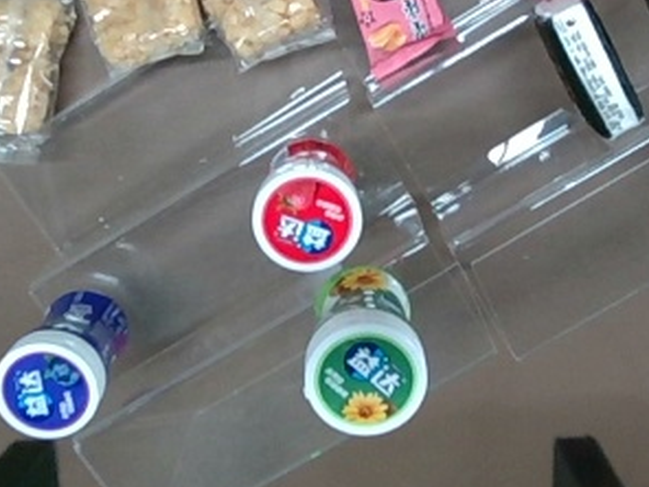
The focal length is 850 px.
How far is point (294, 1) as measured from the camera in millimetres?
504

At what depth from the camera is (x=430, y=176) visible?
0.590 m

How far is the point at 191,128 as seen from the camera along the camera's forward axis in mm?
584

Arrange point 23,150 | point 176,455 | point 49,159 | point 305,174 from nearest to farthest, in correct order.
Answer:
point 305,174
point 23,150
point 49,159
point 176,455

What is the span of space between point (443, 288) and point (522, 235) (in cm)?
6.8

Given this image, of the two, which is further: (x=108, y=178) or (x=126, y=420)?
(x=126, y=420)

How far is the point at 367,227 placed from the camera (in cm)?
60.2

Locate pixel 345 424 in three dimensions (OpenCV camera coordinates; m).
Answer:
(0.010, 0.081, 0.393)

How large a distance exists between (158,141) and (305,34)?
0.139 meters

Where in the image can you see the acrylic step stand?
[450,323]

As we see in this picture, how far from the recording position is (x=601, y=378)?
0.632 metres

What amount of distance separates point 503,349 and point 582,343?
58 millimetres

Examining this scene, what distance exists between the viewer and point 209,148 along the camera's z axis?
58.8 centimetres

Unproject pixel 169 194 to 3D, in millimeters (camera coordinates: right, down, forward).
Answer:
(-108, -35, 598)

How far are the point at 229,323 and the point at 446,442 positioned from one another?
187 mm

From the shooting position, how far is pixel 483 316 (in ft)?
2.036

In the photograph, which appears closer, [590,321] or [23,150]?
[23,150]

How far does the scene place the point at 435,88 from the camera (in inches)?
22.52
